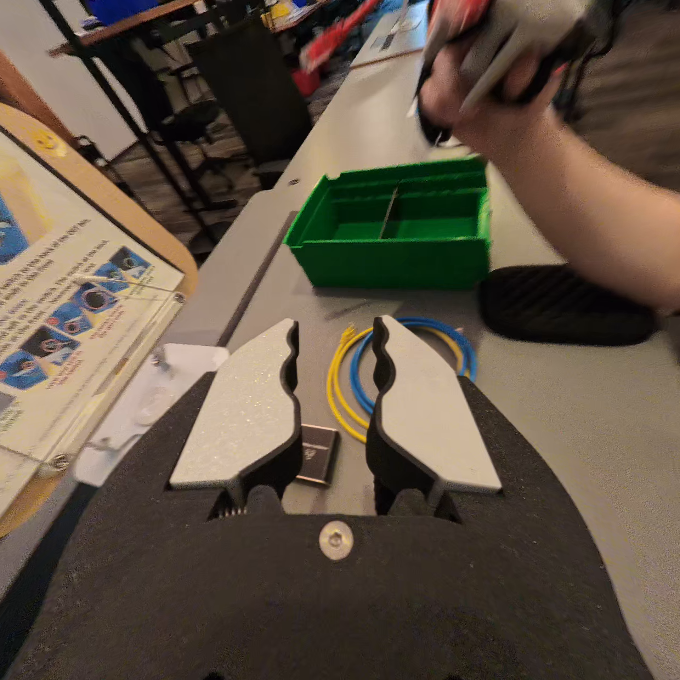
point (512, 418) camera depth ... 31 centimeters.
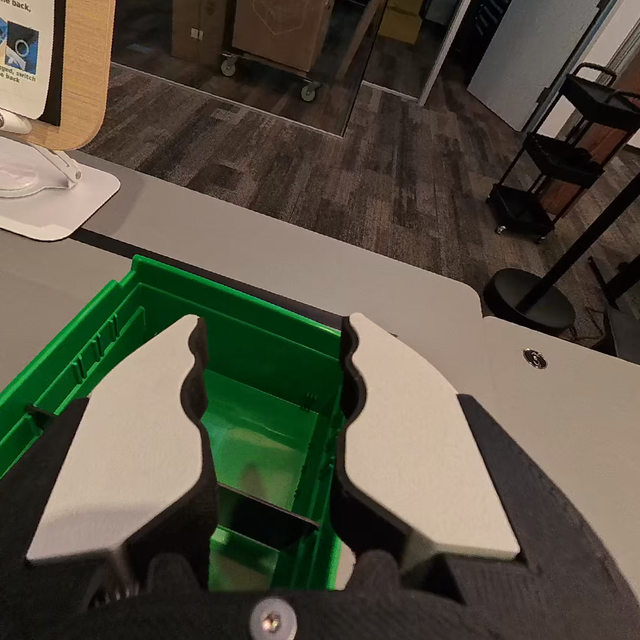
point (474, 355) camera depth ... 52 centimeters.
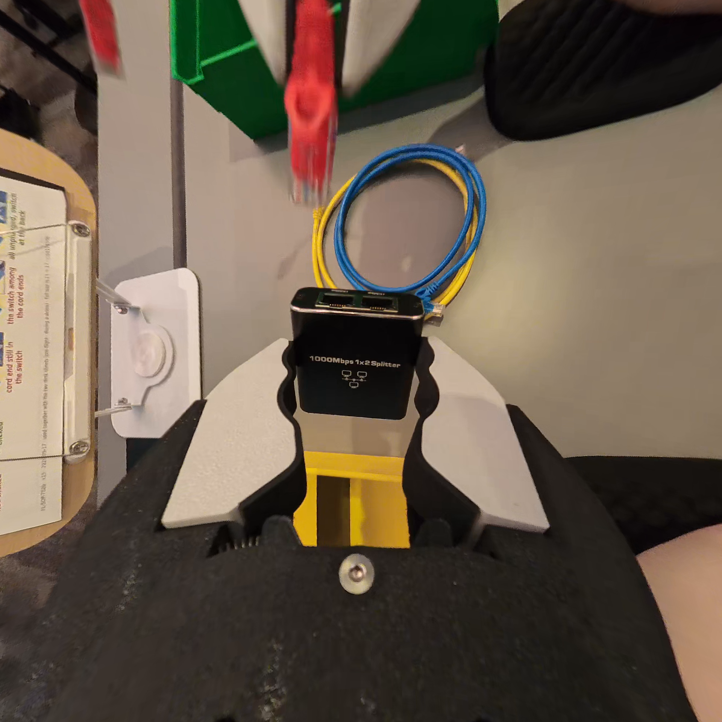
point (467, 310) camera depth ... 29 centimeters.
